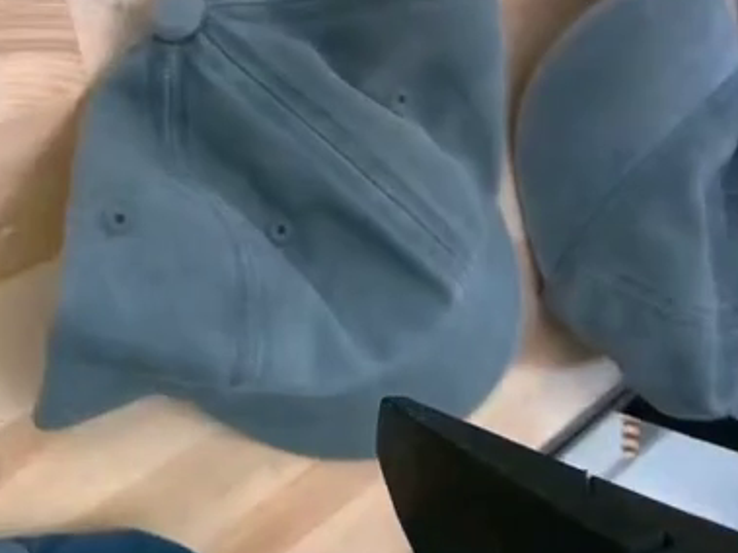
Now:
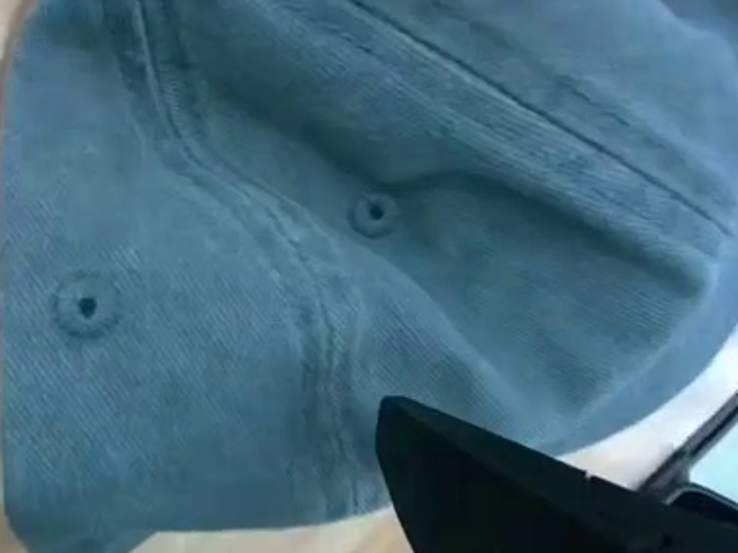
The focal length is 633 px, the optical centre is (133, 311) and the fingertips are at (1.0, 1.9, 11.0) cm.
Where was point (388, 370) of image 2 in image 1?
[288, 316]
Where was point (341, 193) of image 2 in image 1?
[263, 214]
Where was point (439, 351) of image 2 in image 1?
[316, 316]
